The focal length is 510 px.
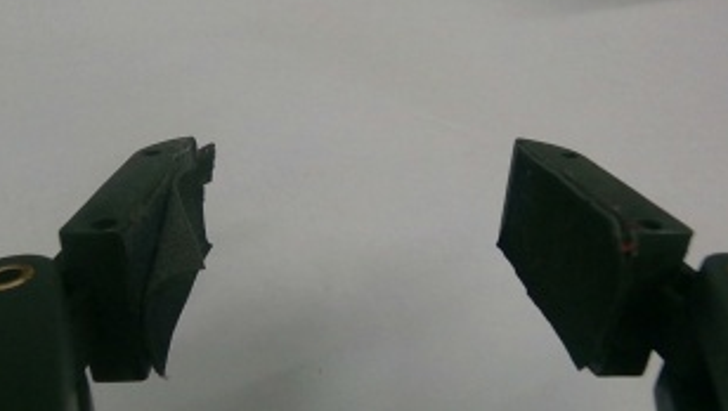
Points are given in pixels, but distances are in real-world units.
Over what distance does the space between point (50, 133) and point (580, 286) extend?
0.530 feet

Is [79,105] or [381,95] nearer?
[79,105]

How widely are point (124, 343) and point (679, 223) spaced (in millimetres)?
87

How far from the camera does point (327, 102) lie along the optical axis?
0.201 metres

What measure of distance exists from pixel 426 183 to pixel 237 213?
2.68 inches

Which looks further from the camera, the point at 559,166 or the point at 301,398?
the point at 301,398

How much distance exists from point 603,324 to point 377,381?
0.222 ft

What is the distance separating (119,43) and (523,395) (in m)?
0.191

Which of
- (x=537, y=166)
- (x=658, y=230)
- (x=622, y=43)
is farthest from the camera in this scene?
(x=622, y=43)

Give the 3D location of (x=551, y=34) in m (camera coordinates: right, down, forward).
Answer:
(0.098, -0.090, 0.275)

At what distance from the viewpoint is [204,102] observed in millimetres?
186

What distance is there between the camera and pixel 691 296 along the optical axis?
0.250ft

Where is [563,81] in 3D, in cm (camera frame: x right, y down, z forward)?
(9.3, -5.8, 24.8)

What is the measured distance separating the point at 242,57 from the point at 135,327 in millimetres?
154

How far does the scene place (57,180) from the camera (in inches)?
5.95

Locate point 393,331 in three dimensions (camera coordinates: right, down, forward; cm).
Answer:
(0.8, 3.6, 14.5)

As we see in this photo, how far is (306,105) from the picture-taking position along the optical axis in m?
0.198

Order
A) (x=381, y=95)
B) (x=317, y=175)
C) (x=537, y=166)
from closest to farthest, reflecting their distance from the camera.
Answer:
(x=537, y=166) < (x=317, y=175) < (x=381, y=95)

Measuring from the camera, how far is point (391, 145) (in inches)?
7.64

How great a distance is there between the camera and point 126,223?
7.4 centimetres

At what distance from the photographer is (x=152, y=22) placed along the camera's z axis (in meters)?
0.210

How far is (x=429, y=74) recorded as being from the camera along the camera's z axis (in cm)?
22.8

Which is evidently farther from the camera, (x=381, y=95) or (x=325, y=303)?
(x=381, y=95)
